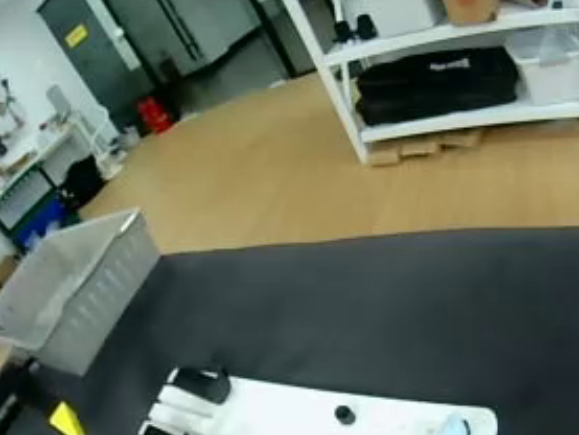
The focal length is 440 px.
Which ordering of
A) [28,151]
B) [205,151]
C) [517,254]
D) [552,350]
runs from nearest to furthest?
[552,350] < [517,254] < [205,151] < [28,151]

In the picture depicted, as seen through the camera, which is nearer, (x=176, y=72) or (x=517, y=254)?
(x=517, y=254)

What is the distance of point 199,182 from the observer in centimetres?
289.3

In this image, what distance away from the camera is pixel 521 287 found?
29.9 centimetres

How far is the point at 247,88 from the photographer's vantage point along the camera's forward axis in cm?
411.7

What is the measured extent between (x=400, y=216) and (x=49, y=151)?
3.679 meters

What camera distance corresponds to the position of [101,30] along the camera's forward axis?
405.3 cm

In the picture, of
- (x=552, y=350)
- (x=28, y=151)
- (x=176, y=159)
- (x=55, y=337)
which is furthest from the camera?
(x=28, y=151)

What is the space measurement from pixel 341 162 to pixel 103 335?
181.5 cm

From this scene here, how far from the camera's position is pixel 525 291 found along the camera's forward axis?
0.294m

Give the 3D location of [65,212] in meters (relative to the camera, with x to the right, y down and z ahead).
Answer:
(-2.015, -0.134, 3.649)

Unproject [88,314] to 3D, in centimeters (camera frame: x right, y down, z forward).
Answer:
(-25.7, 11.0, 51.2)

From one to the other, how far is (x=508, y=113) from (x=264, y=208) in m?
1.220

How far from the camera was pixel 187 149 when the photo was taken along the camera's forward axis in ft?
12.043

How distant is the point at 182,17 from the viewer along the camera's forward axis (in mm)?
3790

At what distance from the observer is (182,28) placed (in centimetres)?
385.5

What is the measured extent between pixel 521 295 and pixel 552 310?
2.9cm

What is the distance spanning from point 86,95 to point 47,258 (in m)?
4.436

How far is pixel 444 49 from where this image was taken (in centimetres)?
193.2

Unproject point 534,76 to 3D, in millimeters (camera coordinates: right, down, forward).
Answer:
(951, -624, 1547)

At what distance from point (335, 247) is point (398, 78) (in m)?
1.646

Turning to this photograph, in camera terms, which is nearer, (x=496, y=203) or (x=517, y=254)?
(x=517, y=254)

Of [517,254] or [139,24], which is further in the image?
[139,24]
